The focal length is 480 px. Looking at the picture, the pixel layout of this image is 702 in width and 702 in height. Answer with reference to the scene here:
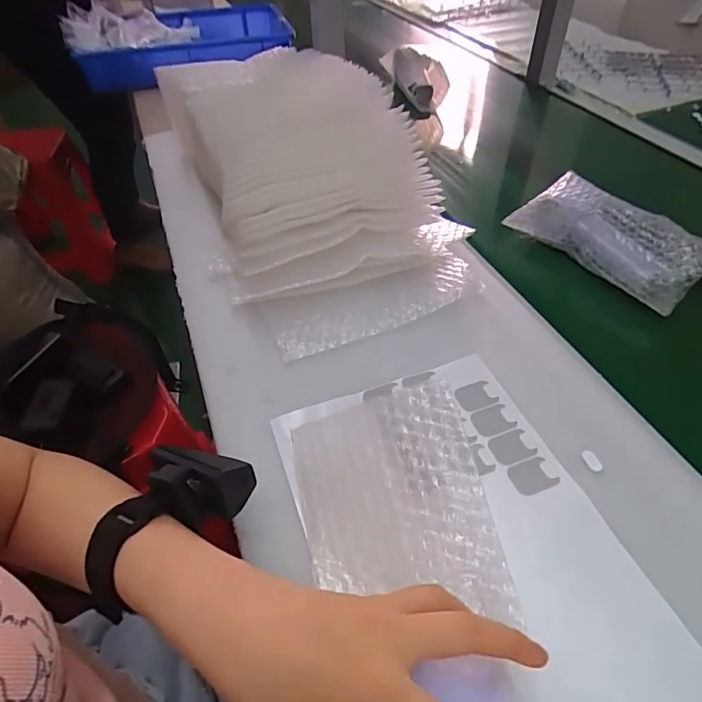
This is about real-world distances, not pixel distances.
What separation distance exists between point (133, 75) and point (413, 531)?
983 mm

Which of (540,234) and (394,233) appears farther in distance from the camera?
(540,234)

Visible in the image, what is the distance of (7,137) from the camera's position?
1.438 metres

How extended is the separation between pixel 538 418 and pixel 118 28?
3.435 feet

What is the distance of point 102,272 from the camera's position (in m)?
1.668

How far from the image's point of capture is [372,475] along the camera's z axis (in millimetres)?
326

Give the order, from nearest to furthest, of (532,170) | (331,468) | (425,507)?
(425,507)
(331,468)
(532,170)

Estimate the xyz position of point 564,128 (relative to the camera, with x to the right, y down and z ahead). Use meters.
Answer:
(0.392, -0.409, 0.879)

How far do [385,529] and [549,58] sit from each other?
3.133 feet

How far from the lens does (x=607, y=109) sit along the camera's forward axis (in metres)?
0.831

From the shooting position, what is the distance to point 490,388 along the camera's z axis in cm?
41.7

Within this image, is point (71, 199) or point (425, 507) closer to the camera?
point (425, 507)

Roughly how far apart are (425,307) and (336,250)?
10.3 centimetres

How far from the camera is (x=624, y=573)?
0.312 meters

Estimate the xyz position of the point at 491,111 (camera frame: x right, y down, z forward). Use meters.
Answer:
(0.304, -0.519, 1.029)

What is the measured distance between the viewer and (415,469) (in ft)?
1.028

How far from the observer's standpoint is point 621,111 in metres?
0.812

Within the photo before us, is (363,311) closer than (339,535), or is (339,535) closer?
(339,535)

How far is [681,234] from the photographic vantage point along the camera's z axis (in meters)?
0.466

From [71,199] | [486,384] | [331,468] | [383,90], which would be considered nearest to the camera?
[331,468]

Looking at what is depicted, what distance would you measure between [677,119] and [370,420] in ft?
2.686

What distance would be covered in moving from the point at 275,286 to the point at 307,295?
0.039m

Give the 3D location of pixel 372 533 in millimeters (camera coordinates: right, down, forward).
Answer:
(14, 117, 315)
